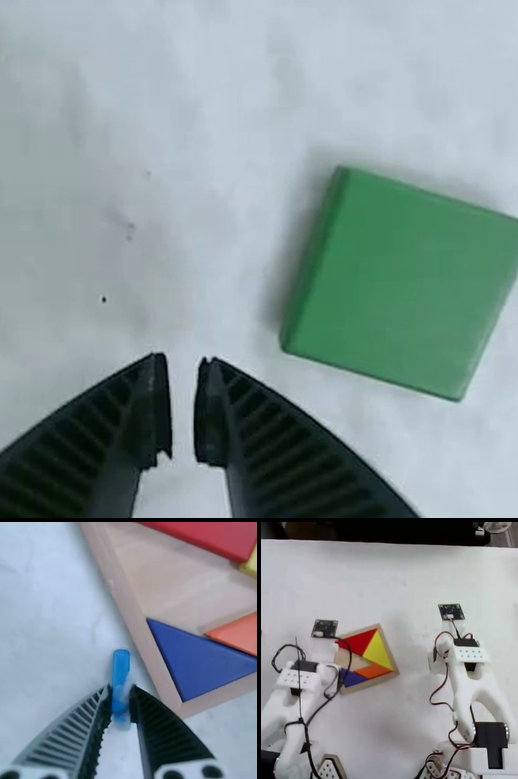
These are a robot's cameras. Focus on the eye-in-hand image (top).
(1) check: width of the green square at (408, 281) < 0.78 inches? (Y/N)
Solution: N
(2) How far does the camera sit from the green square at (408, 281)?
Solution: 126 millimeters
